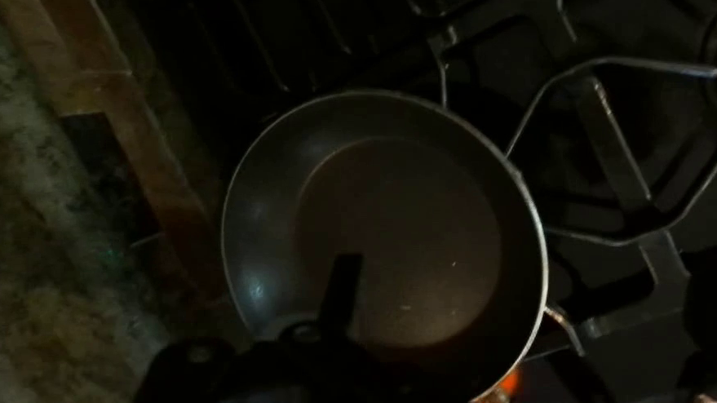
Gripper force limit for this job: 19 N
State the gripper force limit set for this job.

19 N

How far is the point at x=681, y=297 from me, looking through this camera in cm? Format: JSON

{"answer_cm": 34.9}

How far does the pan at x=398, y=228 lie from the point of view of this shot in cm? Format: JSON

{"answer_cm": 38.3}

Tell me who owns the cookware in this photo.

Can't tell from the photo.

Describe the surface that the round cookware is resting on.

It is on a dark stove top with metal grates.

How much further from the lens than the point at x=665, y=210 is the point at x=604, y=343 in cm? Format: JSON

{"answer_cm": 5.6}

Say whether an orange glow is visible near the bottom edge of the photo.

Yes, there is an orange glow near the bottom edge.

